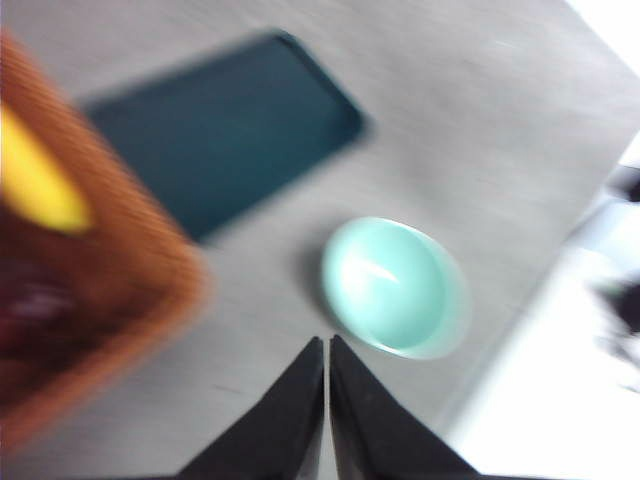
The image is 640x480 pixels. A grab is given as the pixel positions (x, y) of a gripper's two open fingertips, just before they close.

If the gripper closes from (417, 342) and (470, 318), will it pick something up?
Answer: No

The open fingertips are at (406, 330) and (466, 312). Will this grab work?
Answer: No

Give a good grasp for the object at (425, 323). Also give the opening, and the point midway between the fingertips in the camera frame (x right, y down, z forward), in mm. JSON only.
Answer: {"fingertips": [[393, 296], [450, 353]], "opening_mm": 75, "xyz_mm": [89, 80, 431]}

